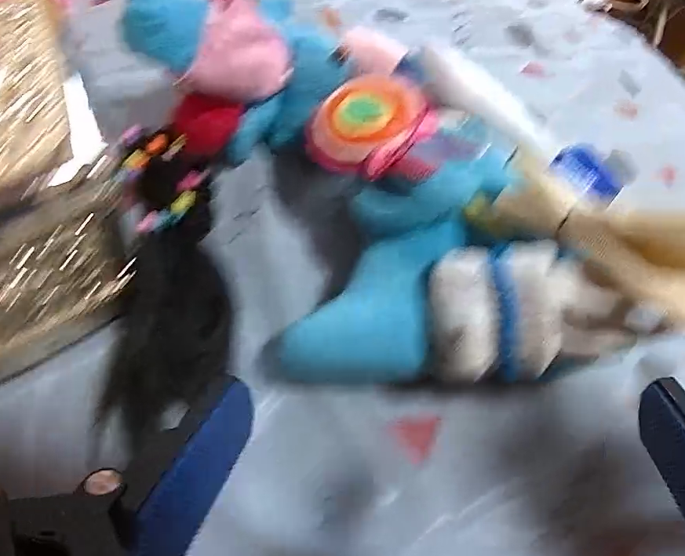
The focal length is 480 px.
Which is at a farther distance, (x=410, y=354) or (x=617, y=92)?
(x=617, y=92)

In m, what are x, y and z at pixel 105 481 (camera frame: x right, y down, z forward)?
(-0.046, 0.038, 0.078)

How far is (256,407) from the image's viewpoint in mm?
202

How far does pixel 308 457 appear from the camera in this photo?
7.58 inches

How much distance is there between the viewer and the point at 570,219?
0.173 meters

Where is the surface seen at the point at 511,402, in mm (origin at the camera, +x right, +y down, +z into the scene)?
(79, 62, 217)

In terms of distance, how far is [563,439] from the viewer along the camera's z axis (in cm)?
20.8

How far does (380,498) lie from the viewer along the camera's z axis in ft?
0.610

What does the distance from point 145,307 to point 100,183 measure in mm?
52

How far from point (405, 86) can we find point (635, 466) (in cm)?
22.9

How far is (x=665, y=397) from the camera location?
8.7 cm

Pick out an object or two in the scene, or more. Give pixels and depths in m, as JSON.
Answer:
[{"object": "blue plush", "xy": [395, 219], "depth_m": 0.207}, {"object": "wig", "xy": [167, 321], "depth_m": 0.182}, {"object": "tablecloth", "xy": [387, 525], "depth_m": 0.179}]

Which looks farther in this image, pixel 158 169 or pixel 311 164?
pixel 311 164

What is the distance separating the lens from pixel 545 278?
16.8cm

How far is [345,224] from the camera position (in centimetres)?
26.5

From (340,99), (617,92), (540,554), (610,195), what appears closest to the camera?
(540,554)

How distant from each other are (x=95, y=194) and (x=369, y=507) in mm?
157

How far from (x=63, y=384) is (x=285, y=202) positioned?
0.153m
